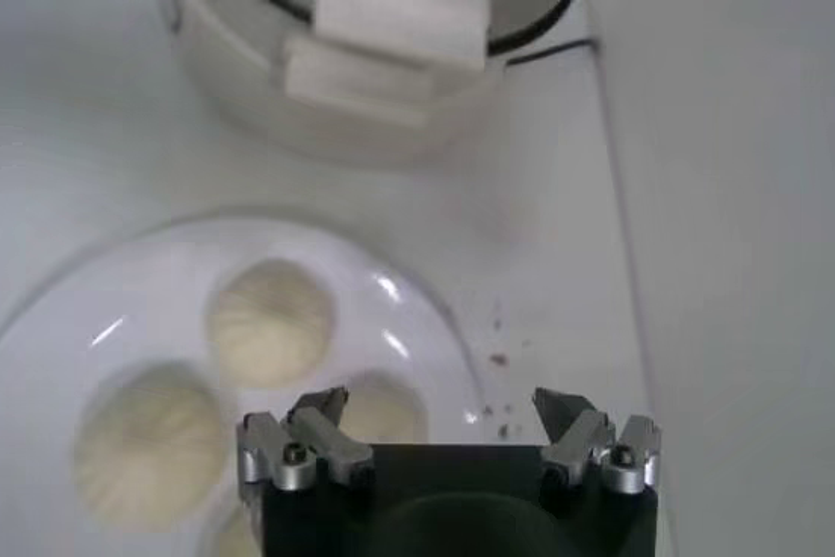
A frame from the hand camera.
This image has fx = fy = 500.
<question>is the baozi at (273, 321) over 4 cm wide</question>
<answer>yes</answer>
